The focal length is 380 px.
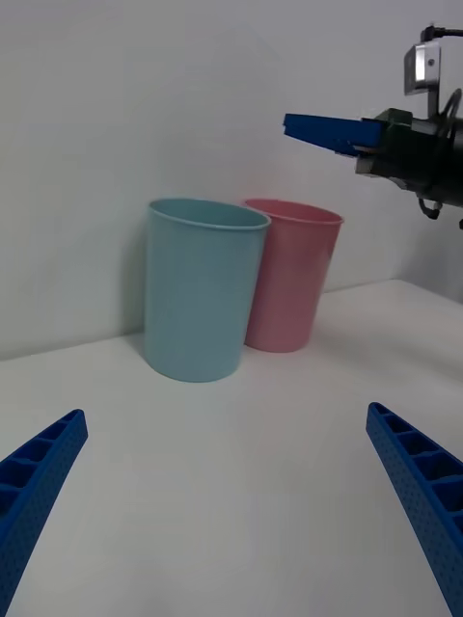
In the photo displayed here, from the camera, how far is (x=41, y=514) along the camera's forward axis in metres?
0.104

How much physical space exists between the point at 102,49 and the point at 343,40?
1.391ft

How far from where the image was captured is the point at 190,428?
41.6cm

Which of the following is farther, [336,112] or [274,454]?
[336,112]

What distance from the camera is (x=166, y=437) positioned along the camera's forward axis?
1.306ft

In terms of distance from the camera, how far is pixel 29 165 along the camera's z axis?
440 mm

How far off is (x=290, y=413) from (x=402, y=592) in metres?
0.208

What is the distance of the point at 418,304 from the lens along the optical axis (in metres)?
0.862

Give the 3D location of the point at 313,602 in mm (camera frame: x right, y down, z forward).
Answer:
(60, 208, 267)

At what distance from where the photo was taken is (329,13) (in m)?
0.610

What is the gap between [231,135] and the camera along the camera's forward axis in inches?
22.72

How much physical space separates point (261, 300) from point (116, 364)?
225mm

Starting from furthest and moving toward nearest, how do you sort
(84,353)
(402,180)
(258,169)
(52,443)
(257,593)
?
(258,169), (84,353), (402,180), (257,593), (52,443)

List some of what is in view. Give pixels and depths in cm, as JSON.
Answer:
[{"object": "pink bin", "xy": [289, 280], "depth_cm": 54.3}, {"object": "light blue bin", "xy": [198, 300], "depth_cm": 45.0}]

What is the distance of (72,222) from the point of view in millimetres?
485

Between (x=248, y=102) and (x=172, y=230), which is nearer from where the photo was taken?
(x=172, y=230)

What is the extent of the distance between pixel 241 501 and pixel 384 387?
0.296 metres

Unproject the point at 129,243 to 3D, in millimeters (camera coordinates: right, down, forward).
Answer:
(-143, -96, 539)
